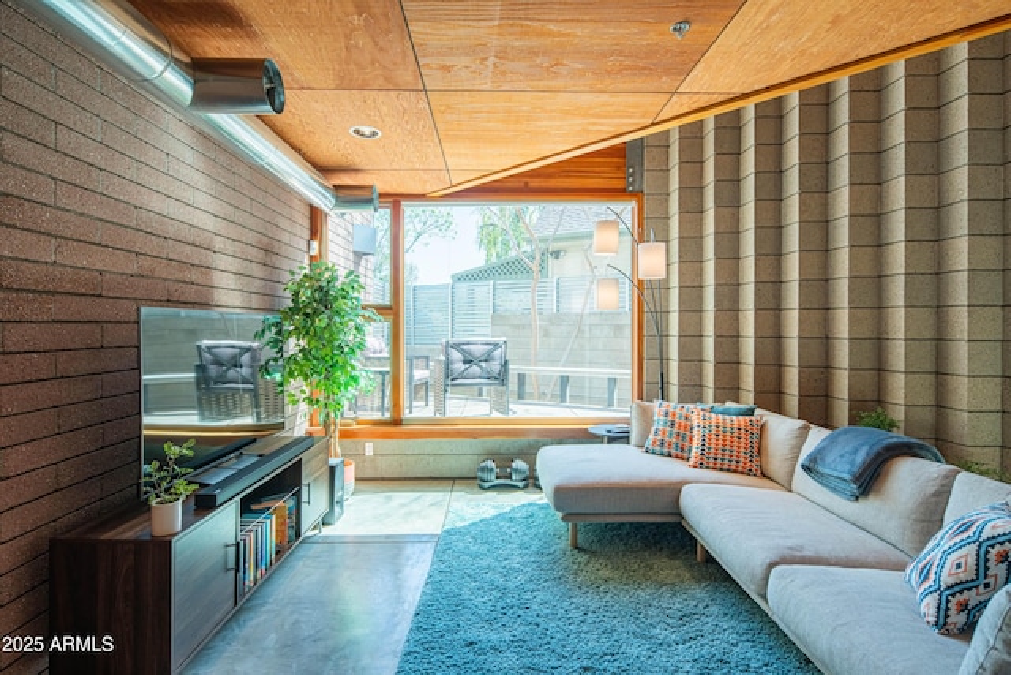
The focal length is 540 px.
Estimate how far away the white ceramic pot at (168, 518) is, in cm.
178.8
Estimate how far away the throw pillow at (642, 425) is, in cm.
368.5
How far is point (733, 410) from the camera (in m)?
3.377
